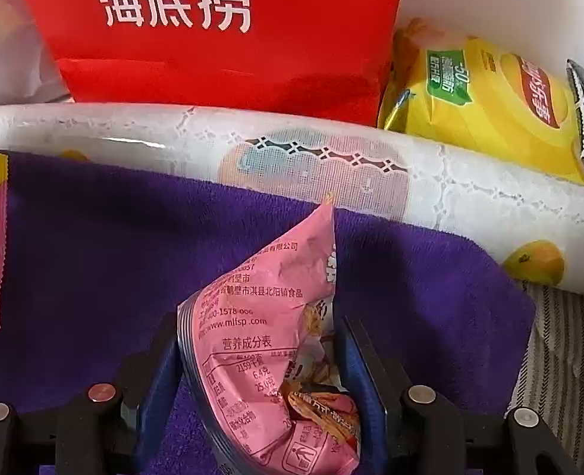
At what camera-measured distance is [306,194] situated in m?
0.153

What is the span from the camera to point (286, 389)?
0.275 feet

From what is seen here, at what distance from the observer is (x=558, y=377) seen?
0.146 metres

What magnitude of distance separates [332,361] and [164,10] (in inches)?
6.92

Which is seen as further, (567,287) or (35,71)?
(35,71)

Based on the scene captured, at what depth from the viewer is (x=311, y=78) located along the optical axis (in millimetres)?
168

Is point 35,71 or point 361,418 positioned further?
point 35,71

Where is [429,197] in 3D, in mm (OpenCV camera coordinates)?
(60, -17, 150)

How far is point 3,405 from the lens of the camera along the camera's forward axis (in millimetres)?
57

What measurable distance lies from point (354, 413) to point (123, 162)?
0.487 ft

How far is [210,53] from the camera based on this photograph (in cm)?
17.0

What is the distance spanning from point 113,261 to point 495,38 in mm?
294

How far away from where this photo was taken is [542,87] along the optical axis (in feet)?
0.625

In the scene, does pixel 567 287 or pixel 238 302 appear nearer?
pixel 238 302

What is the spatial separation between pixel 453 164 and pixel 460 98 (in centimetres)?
5.2

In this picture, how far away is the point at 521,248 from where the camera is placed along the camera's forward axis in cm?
14.8

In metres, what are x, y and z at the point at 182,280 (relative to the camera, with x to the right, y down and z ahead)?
(-0.050, 0.020, 0.164)

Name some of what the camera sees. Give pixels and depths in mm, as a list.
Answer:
- purple towel (99, 254): 169 mm
- yellow chip bag (493, 99): 179 mm
- pink snack packet (273, 355): 86 mm
